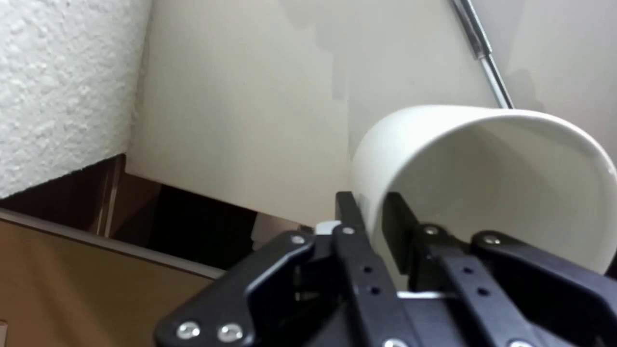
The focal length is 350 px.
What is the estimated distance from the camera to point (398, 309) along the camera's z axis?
8.0cm

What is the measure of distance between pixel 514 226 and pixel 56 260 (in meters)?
0.379

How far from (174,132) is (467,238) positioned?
193 millimetres

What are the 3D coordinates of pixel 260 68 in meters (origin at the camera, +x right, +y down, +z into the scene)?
(-0.030, -0.064, 0.210)

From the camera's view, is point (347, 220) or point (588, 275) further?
point (347, 220)

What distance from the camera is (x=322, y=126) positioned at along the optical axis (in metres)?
0.217

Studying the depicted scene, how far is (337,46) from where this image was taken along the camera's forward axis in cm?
20.6

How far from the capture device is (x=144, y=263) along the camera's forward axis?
33.2cm

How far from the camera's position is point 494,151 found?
205 mm

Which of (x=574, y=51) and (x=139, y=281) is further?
(x=139, y=281)

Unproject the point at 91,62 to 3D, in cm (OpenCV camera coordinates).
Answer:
(-10.4, -5.4, 16.8)

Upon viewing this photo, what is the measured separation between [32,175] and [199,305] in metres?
0.116

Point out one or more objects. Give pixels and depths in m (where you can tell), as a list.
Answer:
- cup [434,126]
- rough white wall [58,86]: 0.153 m
- sill [250,106]: 0.215 m

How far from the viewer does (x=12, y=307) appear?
345 millimetres

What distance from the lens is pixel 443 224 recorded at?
22.7 centimetres

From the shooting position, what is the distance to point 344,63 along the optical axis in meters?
0.208

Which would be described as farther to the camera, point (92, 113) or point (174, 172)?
point (174, 172)

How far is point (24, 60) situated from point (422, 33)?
190 mm
